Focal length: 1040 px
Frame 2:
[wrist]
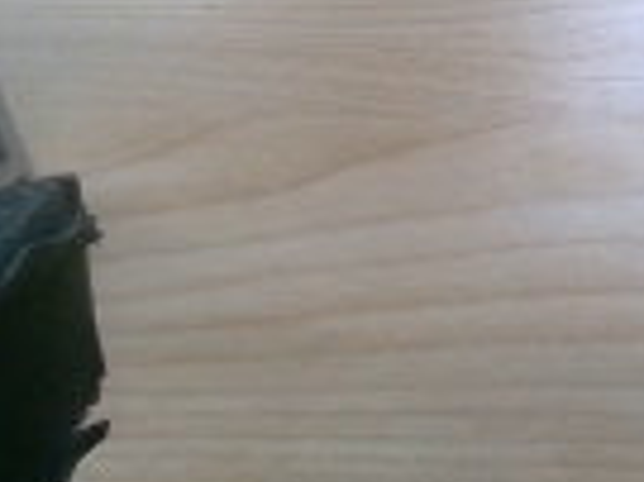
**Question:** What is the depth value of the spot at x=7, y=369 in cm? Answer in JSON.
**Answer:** {"value_cm": 8.0}

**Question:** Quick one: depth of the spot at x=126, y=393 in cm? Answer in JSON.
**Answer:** {"value_cm": 16.3}

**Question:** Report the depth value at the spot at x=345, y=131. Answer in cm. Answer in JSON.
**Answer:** {"value_cm": 20.1}

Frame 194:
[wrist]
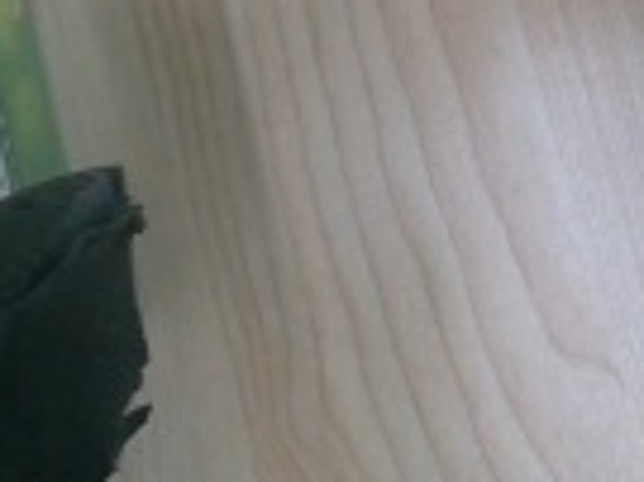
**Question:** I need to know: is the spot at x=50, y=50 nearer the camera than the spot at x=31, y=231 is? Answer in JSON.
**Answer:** {"value": false}

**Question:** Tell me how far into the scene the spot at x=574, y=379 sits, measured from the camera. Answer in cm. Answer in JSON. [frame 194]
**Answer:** {"value_cm": 23.5}

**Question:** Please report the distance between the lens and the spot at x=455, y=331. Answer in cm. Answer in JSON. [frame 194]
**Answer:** {"value_cm": 23.6}

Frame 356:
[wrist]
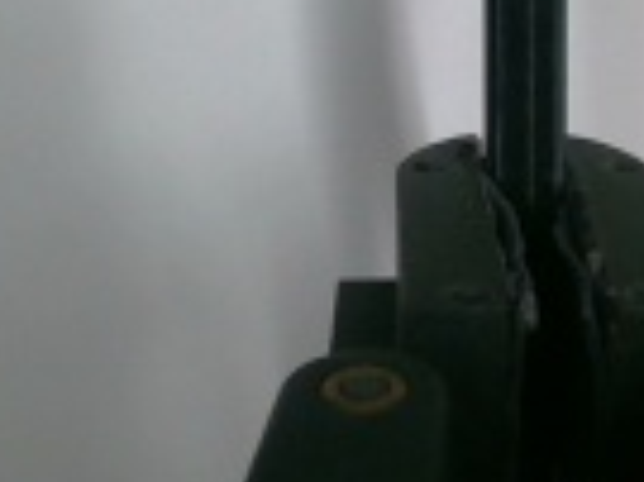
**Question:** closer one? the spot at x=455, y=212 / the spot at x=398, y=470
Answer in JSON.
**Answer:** {"value": "spot at x=398, y=470"}

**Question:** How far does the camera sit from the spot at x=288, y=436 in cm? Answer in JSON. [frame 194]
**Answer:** {"value_cm": 23.7}

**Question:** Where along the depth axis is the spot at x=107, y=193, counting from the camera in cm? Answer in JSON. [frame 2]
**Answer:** {"value_cm": 19.7}

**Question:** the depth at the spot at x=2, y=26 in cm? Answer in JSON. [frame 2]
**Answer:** {"value_cm": 24.6}

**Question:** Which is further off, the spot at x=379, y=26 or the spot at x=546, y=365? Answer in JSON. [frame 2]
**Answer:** {"value": "spot at x=379, y=26"}

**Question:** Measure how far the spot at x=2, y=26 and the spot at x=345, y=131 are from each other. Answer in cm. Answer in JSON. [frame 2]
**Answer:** {"value_cm": 9.4}

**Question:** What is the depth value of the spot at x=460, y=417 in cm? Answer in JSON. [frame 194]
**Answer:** {"value_cm": 23.6}

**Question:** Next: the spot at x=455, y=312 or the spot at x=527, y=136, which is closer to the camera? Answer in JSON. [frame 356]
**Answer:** {"value": "spot at x=455, y=312"}

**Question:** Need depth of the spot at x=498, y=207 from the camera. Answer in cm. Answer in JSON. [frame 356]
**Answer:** {"value_cm": 9.6}

